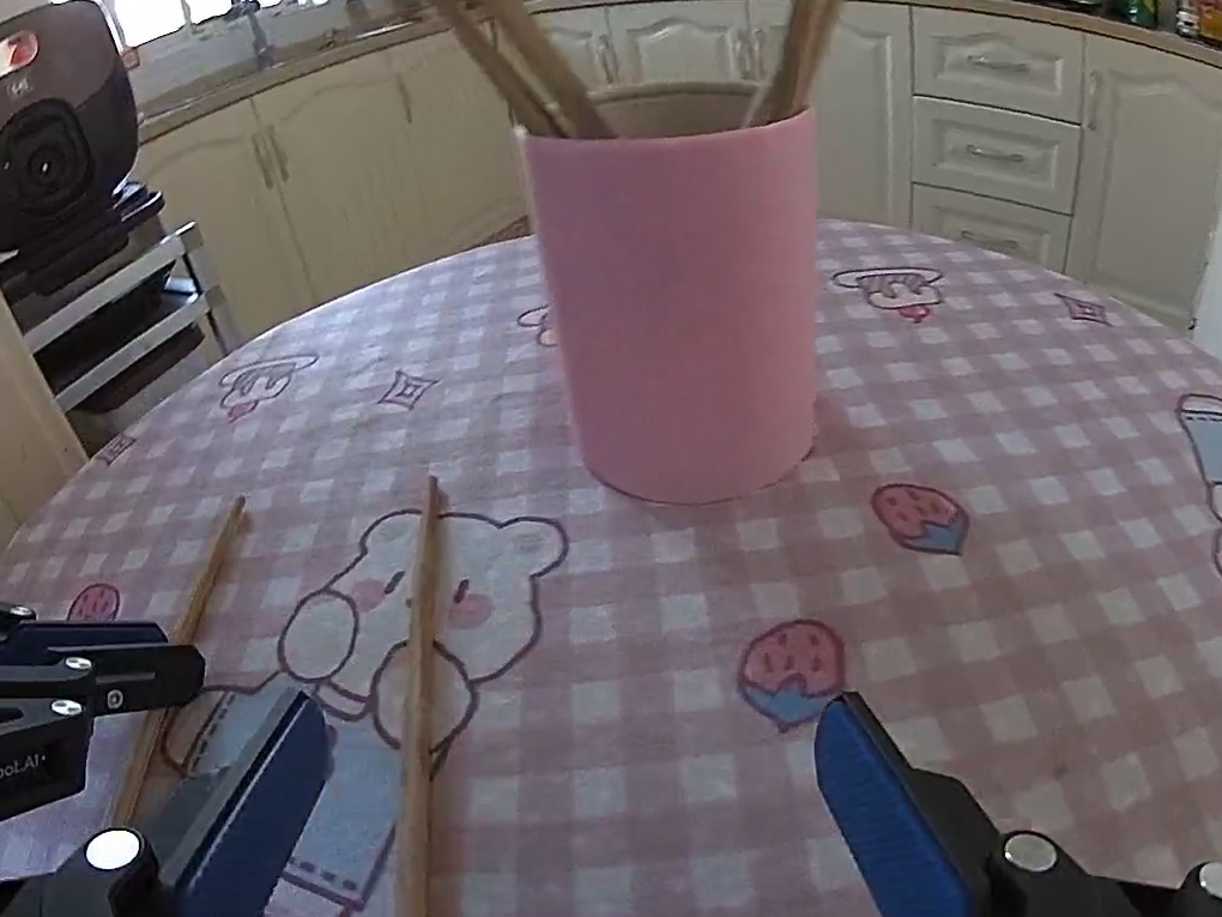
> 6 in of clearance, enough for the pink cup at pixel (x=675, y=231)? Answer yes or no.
Yes
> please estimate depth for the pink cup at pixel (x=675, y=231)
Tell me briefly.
From the viewpoint of this photo, the pink cup at pixel (x=675, y=231) is 6.4 in away.
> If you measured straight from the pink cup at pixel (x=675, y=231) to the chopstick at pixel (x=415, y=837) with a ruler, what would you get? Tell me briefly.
Straight-line distance, the pink cup at pixel (x=675, y=231) to the chopstick at pixel (x=415, y=837): 5.9 in.
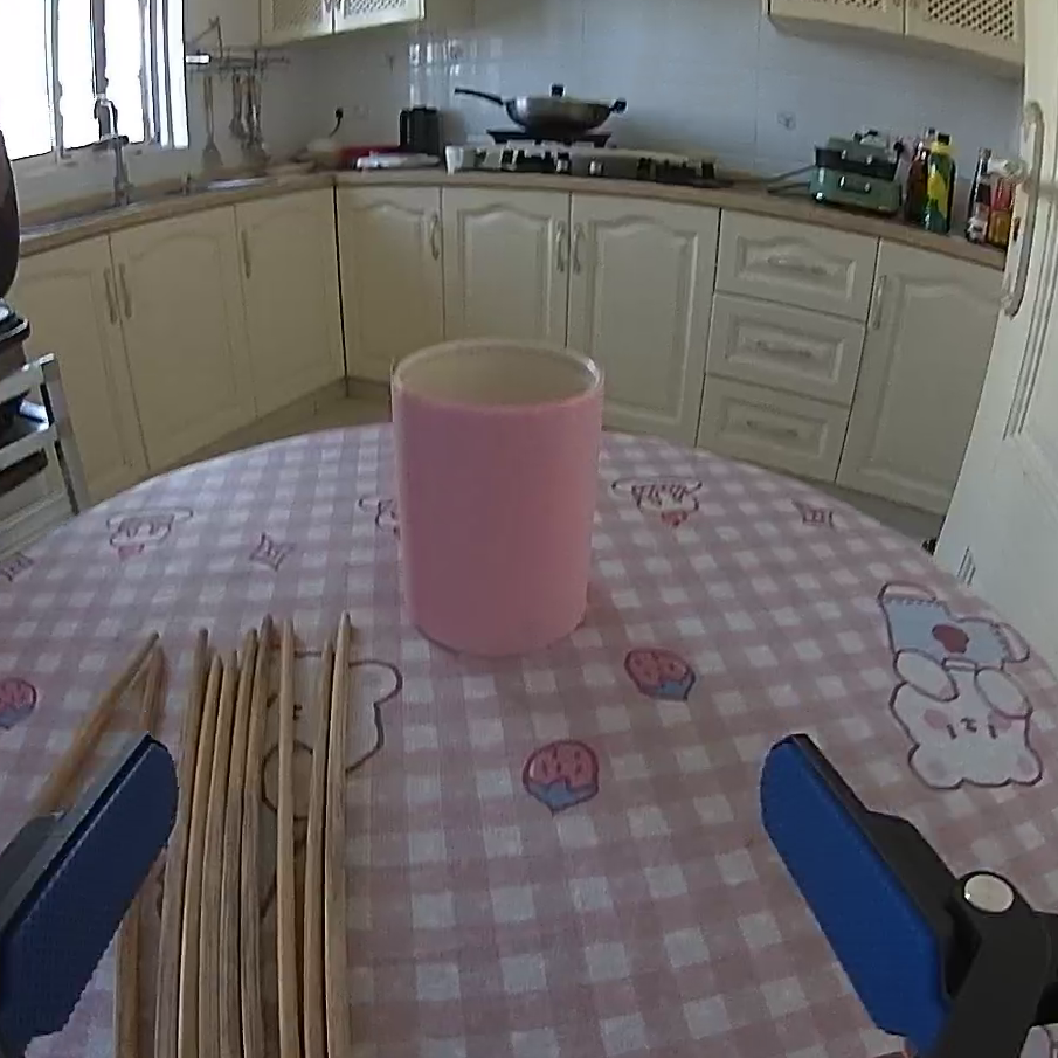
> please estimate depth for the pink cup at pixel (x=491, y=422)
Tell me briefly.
From the viewpoint of this photo, the pink cup at pixel (x=491, y=422) is 9.3 in away.
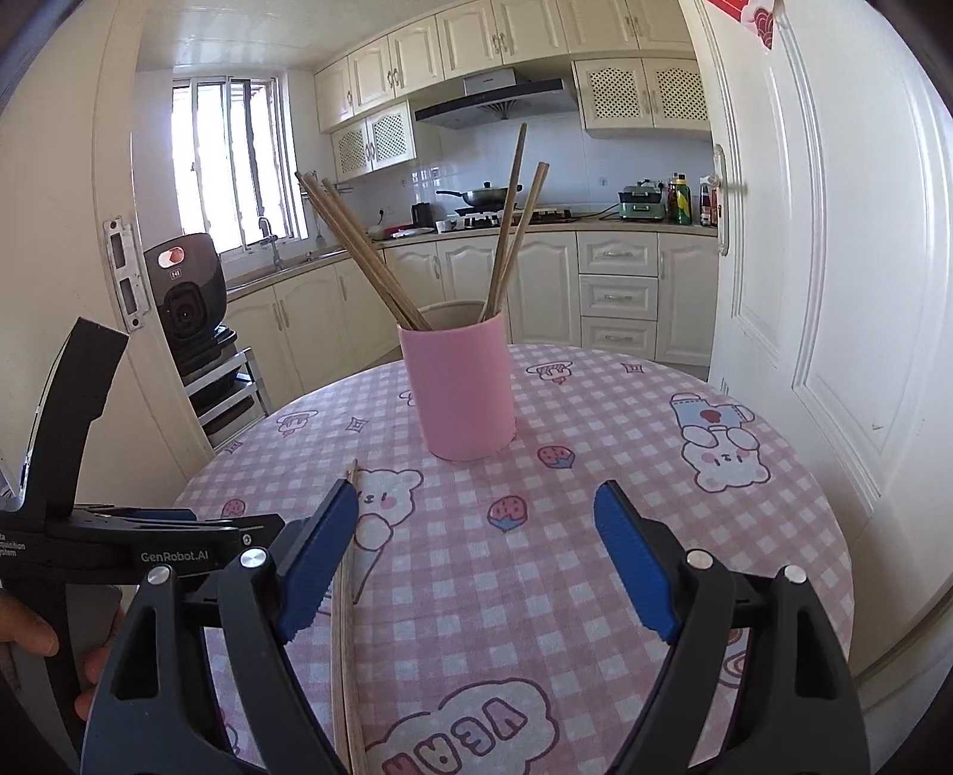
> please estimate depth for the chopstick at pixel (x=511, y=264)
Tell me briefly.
From the viewpoint of this photo, the chopstick at pixel (x=511, y=264) is 9.9 in away.
